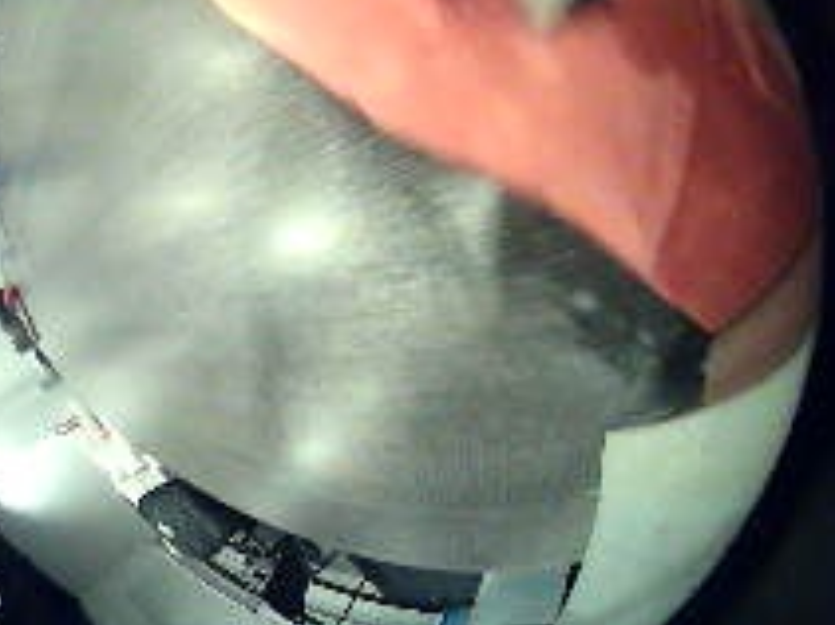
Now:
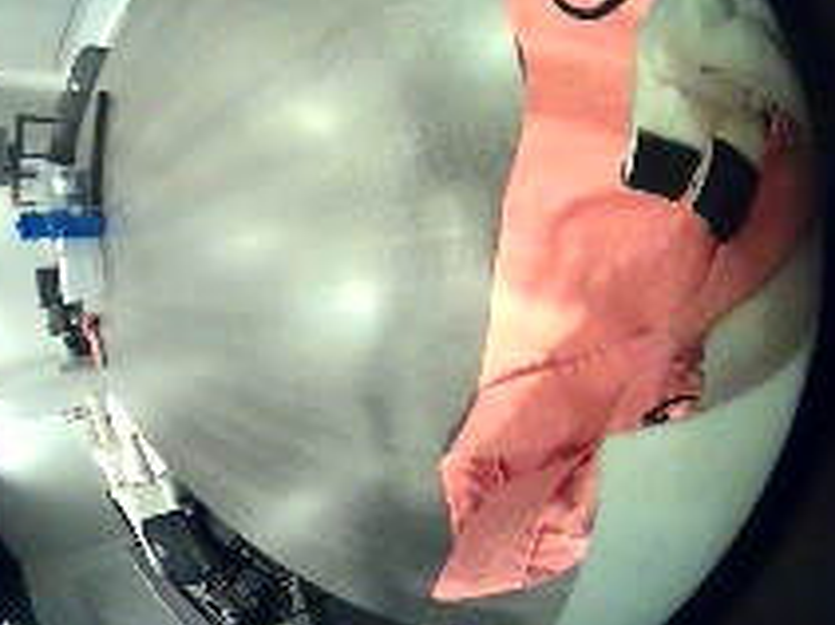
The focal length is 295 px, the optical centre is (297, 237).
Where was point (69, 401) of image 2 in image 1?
[58, 414]
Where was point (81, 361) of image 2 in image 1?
[58, 372]
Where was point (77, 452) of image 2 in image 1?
[82, 464]
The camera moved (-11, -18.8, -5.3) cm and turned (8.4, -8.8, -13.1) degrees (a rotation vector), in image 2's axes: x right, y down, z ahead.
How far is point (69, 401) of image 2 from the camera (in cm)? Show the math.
Same point in image 1: (58, 414)
Lens distortion: too large to triangulate
Depth by eye ≈ 306.1 cm
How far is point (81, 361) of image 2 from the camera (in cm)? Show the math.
Same point in image 1: (58, 372)
Lens distortion: too large to triangulate
Depth by eye ≈ 362.2 cm
